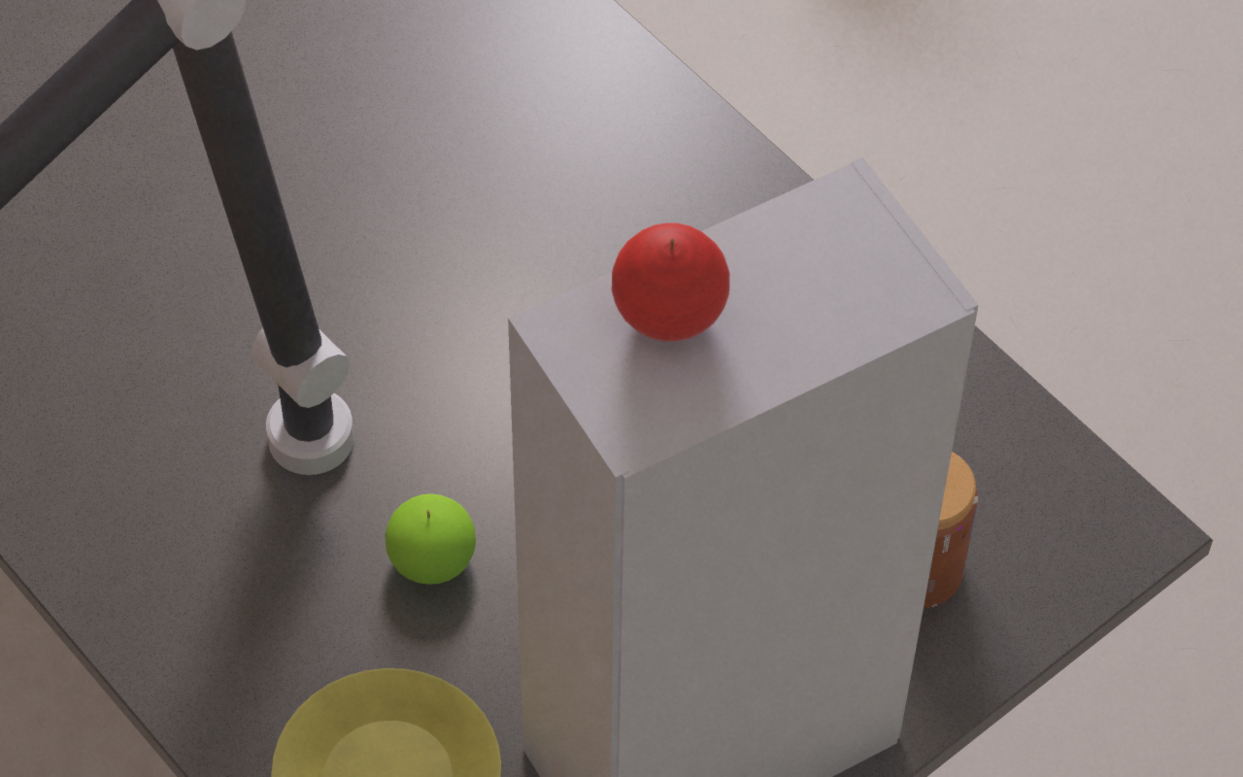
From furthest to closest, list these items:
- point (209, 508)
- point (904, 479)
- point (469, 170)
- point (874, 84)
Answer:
point (874, 84) > point (469, 170) > point (209, 508) > point (904, 479)

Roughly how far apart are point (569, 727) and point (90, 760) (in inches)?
52.41

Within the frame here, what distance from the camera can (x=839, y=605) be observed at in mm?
2424

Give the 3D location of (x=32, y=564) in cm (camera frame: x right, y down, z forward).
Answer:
(-54.3, 16.3, 280.4)

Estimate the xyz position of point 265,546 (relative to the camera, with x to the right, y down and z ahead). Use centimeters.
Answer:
(-33.0, 14.6, 281.8)

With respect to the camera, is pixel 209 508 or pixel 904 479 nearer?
pixel 904 479

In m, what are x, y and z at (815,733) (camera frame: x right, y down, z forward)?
(0.165, 0.295, 2.596)

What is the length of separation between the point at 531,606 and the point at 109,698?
141.2 cm

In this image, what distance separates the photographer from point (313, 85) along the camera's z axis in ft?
10.273

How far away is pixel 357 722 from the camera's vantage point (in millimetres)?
2709

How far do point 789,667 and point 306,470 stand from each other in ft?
1.966

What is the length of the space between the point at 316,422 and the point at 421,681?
10.74 inches

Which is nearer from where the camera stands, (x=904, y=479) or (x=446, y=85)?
(x=904, y=479)

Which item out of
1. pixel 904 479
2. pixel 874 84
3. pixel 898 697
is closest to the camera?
pixel 904 479

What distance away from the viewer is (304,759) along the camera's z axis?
2681 mm

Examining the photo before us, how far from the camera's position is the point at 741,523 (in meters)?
2.227

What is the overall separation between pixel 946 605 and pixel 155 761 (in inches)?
49.99

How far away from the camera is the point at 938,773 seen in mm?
3688

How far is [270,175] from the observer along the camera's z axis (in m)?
2.509

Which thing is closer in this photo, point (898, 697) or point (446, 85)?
point (898, 697)

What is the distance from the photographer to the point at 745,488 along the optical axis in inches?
86.12

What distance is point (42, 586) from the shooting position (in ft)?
9.158

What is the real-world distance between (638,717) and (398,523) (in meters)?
0.447
